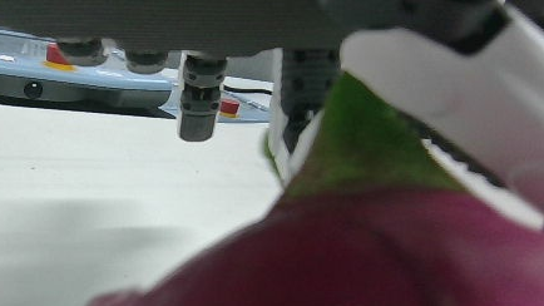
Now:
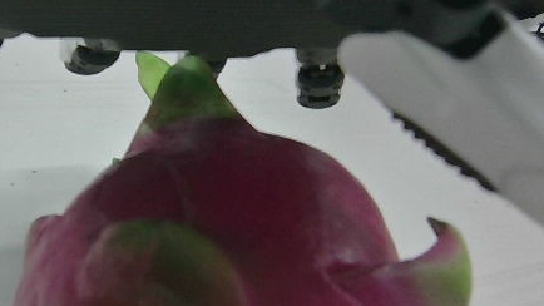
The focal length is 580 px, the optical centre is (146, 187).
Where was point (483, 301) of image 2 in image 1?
out of view
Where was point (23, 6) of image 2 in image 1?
on the gripper
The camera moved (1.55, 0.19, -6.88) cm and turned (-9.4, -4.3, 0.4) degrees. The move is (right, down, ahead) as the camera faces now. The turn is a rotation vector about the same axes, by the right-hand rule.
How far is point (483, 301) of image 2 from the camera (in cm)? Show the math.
Same point in image 1: out of view, so can't triangulate
Estimated depth ≈ 28.1 cm
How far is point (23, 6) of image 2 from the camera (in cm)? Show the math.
Same point in image 1: it moves with the camera, so can't triangulate
Estimated depth ≈ 8.7 cm
